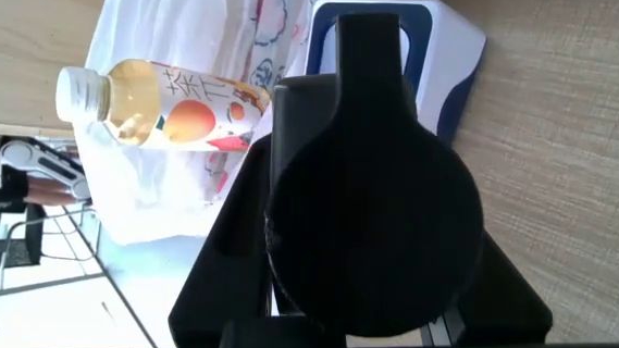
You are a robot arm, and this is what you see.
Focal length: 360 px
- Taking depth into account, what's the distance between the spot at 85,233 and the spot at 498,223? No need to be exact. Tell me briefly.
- Between the spot at 85,233 and the spot at 498,223, the distance is 365 centimeters.
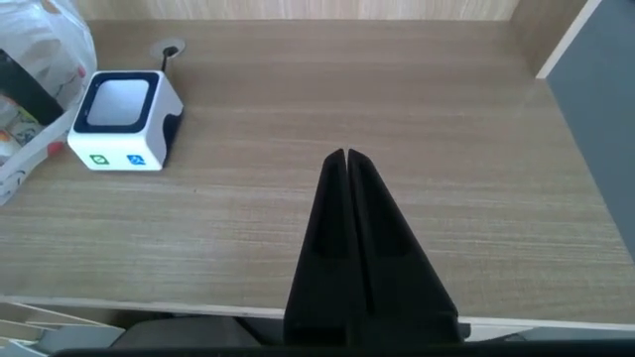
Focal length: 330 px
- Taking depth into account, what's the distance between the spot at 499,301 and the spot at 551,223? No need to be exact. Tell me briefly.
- Between the spot at 499,301 and the spot at 551,223, the distance is 12 centimeters.
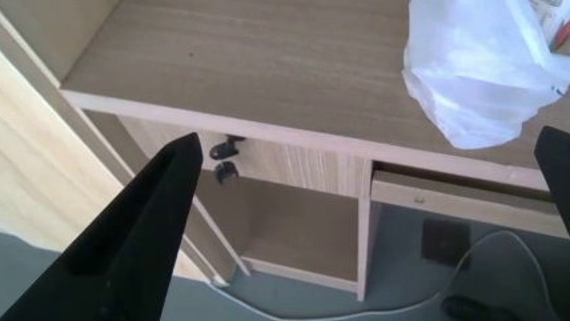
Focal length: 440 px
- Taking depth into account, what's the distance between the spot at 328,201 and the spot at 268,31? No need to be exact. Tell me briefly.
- Between the spot at 328,201 and the spot at 268,31, the distance is 60 centimeters.
